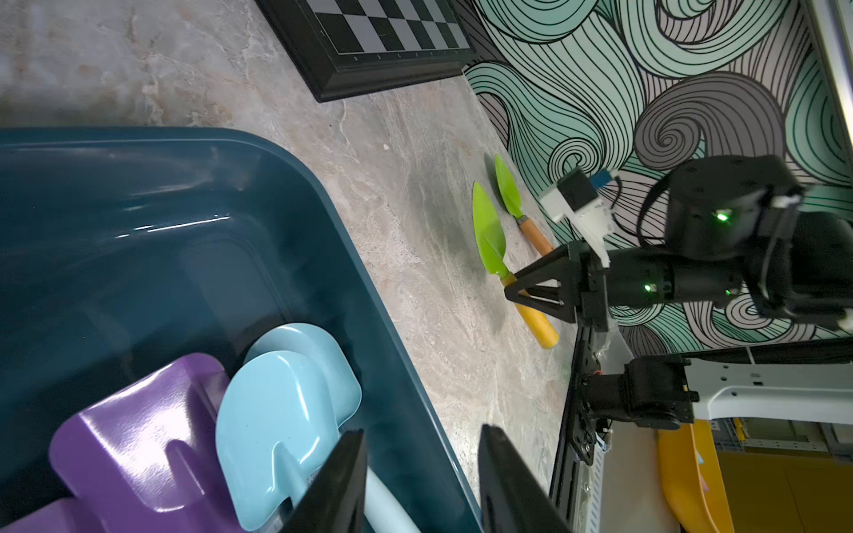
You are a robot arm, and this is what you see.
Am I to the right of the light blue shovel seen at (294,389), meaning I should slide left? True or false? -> true
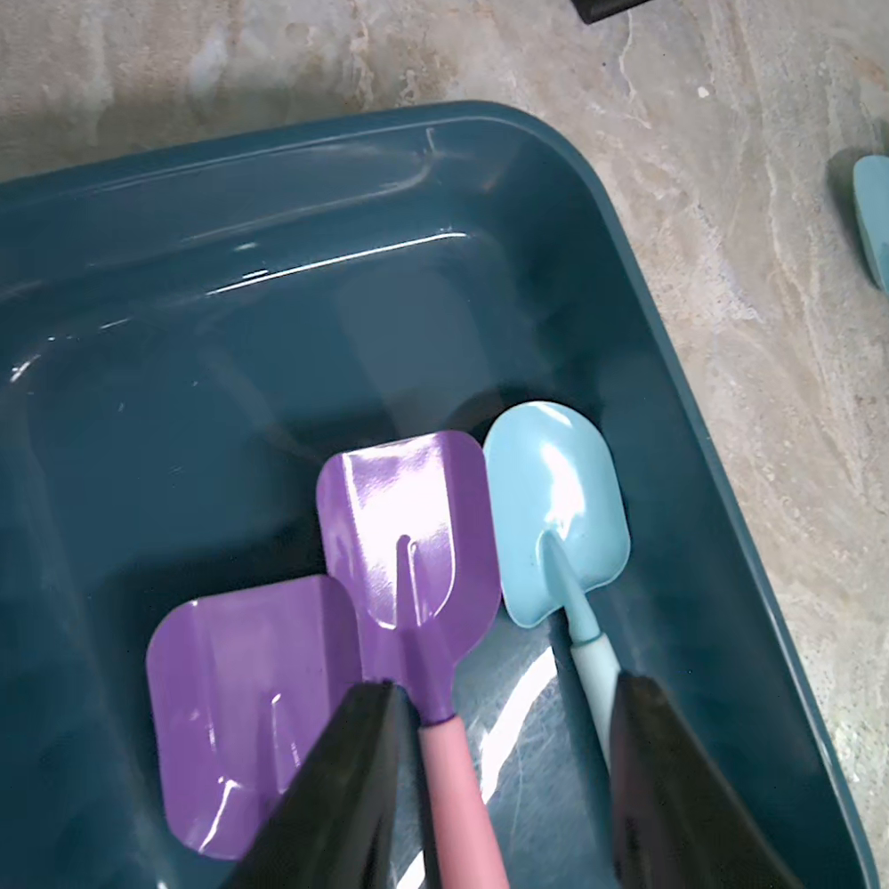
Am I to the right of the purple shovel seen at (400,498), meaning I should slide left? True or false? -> true
